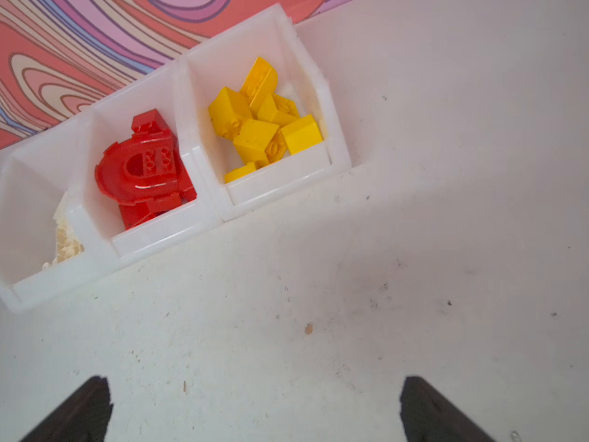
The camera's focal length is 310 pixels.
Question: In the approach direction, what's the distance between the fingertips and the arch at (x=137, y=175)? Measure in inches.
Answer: ~9.6 in

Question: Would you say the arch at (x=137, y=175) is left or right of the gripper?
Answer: left

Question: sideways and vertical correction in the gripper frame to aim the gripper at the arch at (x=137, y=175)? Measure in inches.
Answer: 4.4 in to the left, then 0.9 in down

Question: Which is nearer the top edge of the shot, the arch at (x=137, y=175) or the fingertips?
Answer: the arch at (x=137, y=175)

